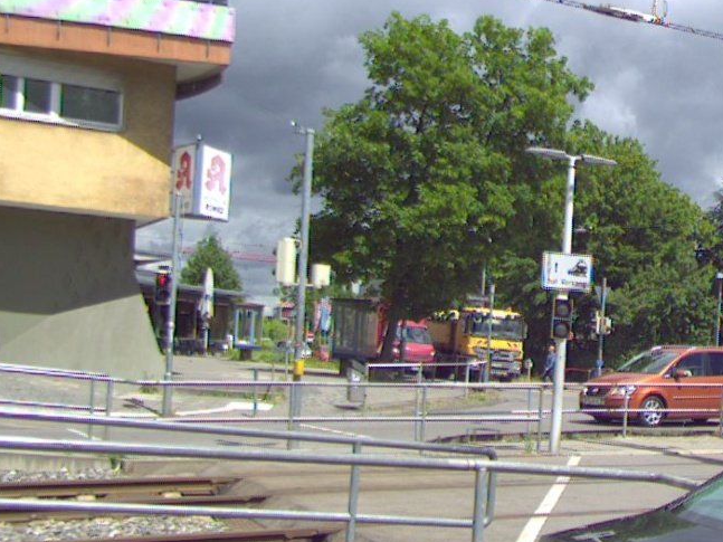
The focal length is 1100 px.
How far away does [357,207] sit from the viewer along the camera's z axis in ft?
114

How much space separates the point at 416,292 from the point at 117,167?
10923mm

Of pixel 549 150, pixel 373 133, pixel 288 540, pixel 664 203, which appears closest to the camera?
pixel 288 540

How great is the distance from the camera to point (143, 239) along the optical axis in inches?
1206

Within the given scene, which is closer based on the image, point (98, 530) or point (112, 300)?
point (98, 530)

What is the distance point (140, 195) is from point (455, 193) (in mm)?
8356

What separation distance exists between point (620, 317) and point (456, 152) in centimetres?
3145

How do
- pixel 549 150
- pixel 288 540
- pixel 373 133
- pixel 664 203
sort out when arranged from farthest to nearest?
1. pixel 664 203
2. pixel 549 150
3. pixel 373 133
4. pixel 288 540

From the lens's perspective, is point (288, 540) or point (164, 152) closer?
point (288, 540)

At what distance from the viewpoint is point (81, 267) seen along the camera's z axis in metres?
26.8

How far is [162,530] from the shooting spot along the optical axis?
342 inches

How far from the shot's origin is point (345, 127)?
3116 cm

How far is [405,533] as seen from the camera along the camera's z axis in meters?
8.34

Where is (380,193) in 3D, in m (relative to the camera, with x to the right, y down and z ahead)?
(0.62, -2.03, 31.09)

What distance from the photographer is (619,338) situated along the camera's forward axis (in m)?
59.8

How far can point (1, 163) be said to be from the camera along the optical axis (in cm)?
2515

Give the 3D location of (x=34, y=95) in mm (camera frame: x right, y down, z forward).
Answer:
(-8262, -4295, 31151)

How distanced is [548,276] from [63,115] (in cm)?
1399

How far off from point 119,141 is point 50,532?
59.9 feet

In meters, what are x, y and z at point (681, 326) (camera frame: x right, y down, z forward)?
(17.50, 2.85, 58.48)

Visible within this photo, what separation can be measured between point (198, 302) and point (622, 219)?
83.2 ft

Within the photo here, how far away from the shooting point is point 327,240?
3265 cm
